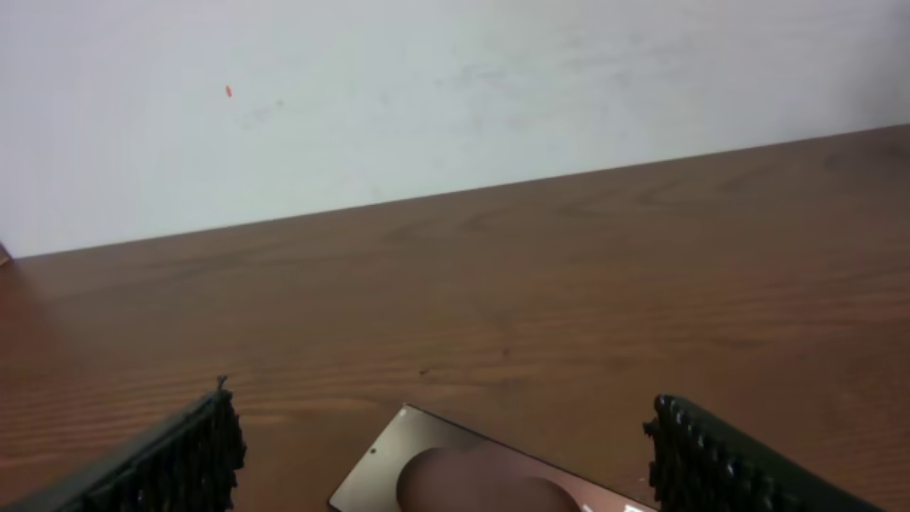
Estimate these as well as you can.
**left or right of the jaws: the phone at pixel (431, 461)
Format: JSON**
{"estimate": "left"}

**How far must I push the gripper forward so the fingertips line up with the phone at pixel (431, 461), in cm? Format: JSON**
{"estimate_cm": 11.5}

